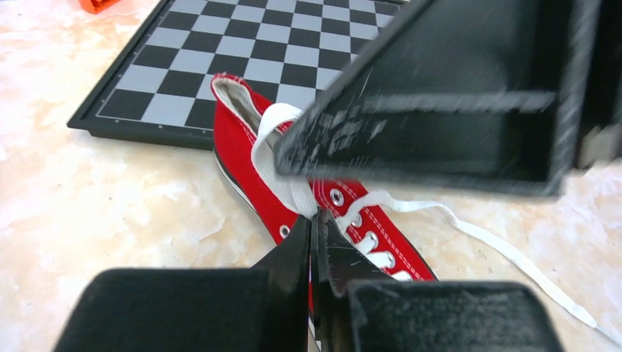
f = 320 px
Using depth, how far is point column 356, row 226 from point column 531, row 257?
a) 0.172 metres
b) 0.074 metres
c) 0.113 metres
a
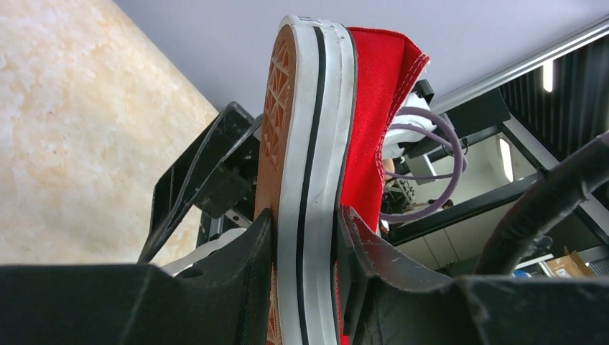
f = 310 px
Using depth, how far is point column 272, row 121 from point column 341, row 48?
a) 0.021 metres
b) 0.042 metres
b
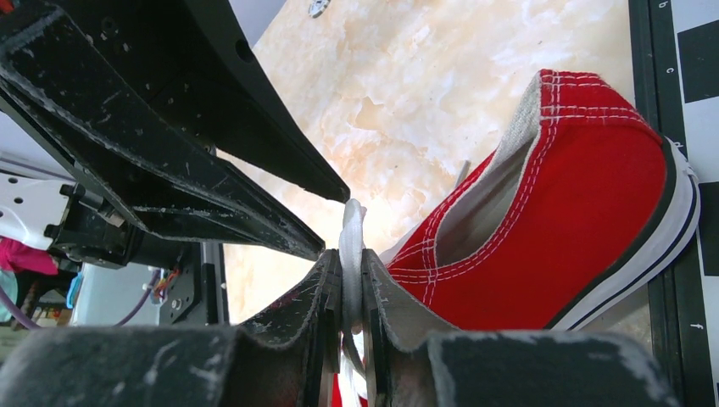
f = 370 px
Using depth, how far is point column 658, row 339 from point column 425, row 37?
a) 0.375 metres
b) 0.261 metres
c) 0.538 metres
b
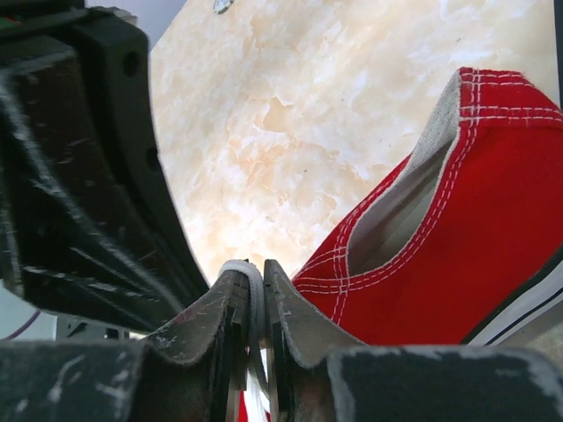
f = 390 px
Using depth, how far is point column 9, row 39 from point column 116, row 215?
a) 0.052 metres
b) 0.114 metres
a
